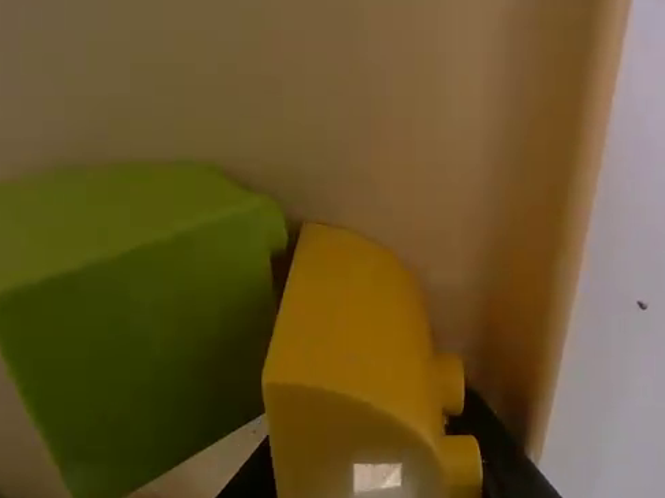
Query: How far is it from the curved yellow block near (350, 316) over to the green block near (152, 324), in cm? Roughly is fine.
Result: 2 cm
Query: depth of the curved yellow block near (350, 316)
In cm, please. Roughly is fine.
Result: 7 cm
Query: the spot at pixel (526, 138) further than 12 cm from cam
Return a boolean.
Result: False
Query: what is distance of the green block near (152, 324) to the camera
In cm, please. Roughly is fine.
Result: 6 cm
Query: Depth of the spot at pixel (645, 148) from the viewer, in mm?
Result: 70 mm
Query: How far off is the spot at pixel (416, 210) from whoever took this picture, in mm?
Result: 76 mm
